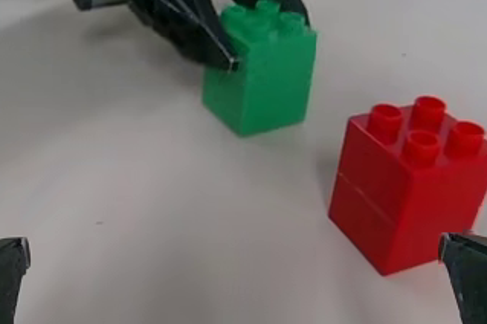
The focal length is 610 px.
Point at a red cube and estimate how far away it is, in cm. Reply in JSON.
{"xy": [417, 168], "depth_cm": 16.1}
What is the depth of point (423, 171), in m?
0.161
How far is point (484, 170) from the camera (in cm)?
16.9
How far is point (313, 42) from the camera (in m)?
0.231
